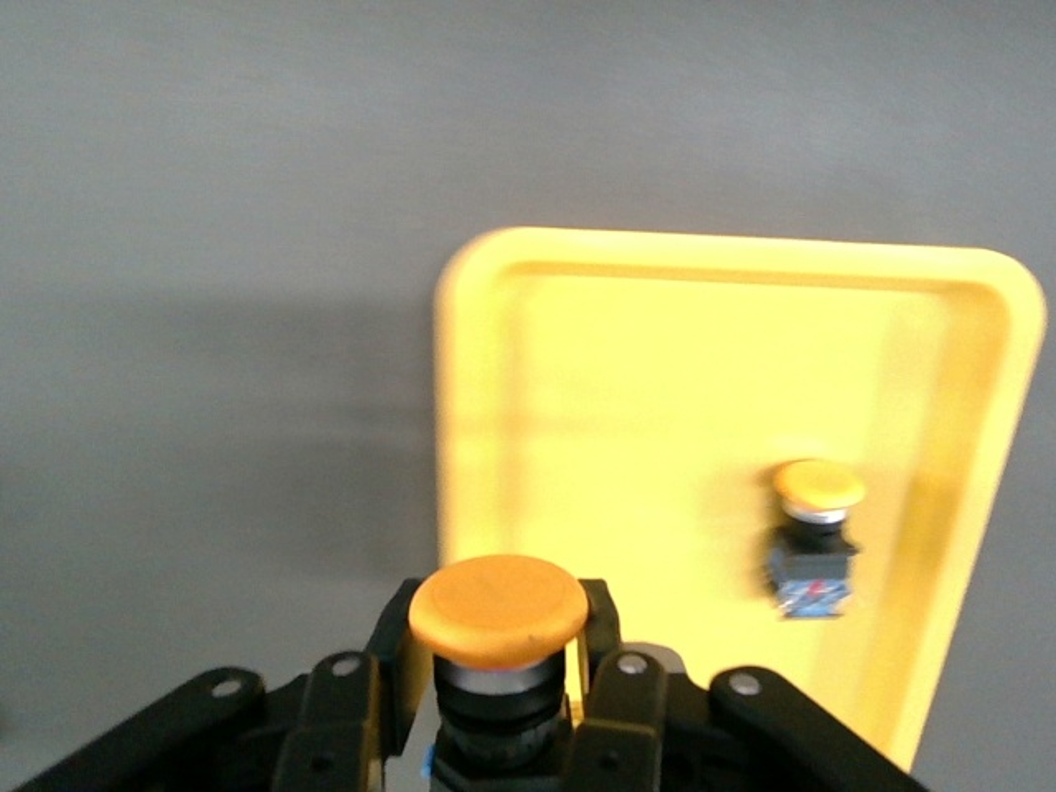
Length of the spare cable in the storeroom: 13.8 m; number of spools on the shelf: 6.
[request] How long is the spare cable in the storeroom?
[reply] The spare cable in the storeroom is 13.8 m long.
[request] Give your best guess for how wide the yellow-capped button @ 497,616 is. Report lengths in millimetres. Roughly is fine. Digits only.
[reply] 38
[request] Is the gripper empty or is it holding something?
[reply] The gripper is holding something between its fingers.
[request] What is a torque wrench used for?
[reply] A torque wrench is used to tighten a bolt or nut to a set amount of torque.
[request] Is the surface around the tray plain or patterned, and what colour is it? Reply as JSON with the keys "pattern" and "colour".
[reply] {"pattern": "plain", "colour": "grey"}
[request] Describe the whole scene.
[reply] A black gripper holds a push button with a rounded orange cap near the bottom of the view. Beyond it, a yellow tray with rounded corners sits on a plain grey surface. A similar button with a yellow cap and a blue and black body lies in the tray.
